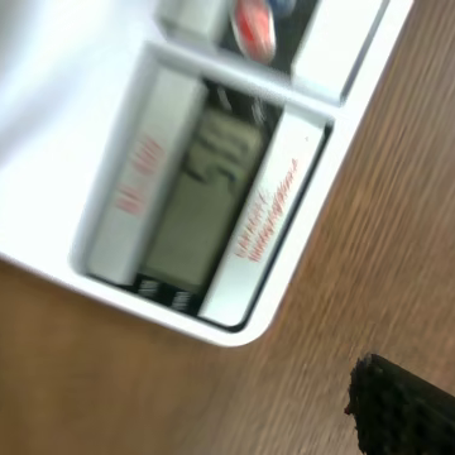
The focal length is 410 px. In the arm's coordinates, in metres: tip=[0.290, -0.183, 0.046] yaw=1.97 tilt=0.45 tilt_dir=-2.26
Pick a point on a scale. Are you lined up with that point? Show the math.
Scale: pixel (143, 190)
Where the gripper would land: (186, 333)
Error right in the image ≈ -0.012 m
Error up in the image ≈ 0.043 m
Image right, in the arm's axes = (cos(yaw), sin(yaw)) = (cos(1.97), sin(1.97)) = (-0.389, 0.921)
Image up, in the arm's axes = (-sin(yaw), cos(yaw)) = (-0.921, -0.389)
Move = error right * image right + error up * image up = -0.012 * (-0.389, 0.921) + 0.043 * (-0.921, -0.389) = (-0.035, -0.028) m
New position = tip + move = (0.290, -0.183) + (-0.035, -0.028) = (0.255, -0.211) m
Length of the move = sqrt((-0.035)^2 + (-0.028)^2) = 0.045 m
Lined up (within 0.02 m)? 0.045 >= 0.02, so no
